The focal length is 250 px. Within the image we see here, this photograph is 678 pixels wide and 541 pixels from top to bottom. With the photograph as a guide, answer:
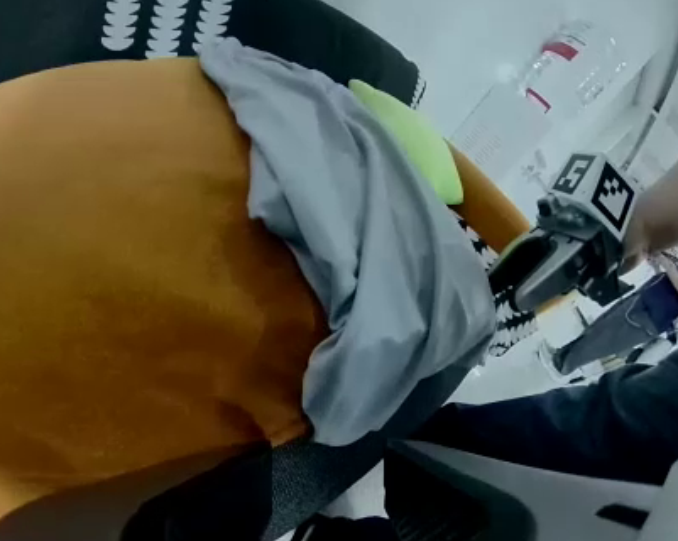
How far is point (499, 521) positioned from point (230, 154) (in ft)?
0.480

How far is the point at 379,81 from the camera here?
0.550 metres

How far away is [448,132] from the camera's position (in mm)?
926

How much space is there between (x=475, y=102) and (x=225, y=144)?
3.603 feet

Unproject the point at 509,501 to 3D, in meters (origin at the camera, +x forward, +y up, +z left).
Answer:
(0.034, -0.045, -0.036)

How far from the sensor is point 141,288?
0.210 ft

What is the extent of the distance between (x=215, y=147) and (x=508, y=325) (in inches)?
23.69

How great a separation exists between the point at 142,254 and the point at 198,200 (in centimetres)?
3.0

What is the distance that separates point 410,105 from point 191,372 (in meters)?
0.779

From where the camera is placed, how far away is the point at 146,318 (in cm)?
6.3

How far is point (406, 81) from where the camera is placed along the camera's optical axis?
1.939 feet

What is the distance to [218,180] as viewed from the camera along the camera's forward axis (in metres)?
0.096

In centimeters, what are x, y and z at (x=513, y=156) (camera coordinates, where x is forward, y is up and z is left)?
(83.9, 44.0, -63.8)

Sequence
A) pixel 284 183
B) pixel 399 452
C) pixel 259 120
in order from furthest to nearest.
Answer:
1. pixel 259 120
2. pixel 284 183
3. pixel 399 452

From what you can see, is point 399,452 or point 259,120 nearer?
point 399,452

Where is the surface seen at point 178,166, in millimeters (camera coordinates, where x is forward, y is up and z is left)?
(88, 42, 61)

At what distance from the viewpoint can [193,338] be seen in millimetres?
71

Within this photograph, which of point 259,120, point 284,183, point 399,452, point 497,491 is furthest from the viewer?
point 259,120

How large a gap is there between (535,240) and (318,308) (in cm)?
29.6

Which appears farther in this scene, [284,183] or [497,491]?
[284,183]

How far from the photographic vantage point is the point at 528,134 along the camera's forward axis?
31.00 inches

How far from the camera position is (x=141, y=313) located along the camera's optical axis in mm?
63

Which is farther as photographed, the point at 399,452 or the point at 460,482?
the point at 399,452
